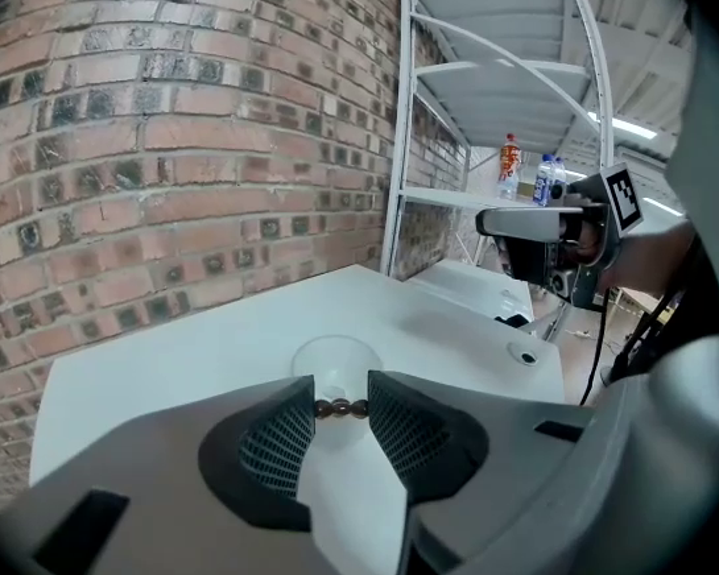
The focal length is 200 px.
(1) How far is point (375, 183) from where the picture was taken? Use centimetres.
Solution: 60.7 centimeters
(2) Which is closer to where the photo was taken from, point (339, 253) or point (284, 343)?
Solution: Point (284, 343)
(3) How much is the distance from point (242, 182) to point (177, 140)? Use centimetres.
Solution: 14.0 centimeters
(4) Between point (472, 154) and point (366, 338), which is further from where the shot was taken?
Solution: Point (472, 154)
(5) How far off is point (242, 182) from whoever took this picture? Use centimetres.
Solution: 31.2 centimeters
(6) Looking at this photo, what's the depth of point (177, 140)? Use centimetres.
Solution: 19.5 centimeters
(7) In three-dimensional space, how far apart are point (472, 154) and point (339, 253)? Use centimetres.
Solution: 143.6 centimeters
